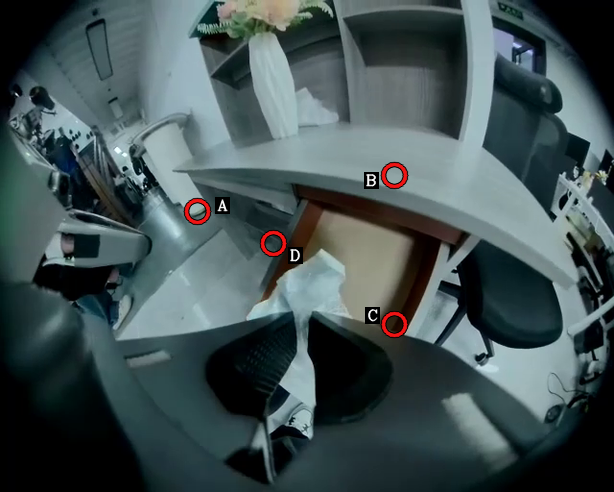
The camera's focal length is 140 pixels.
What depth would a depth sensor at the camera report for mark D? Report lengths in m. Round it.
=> 1.05
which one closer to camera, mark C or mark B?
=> mark B
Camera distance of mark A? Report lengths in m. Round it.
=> 1.01
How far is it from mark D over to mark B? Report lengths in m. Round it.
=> 1.01
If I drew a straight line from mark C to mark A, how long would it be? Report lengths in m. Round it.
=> 1.35
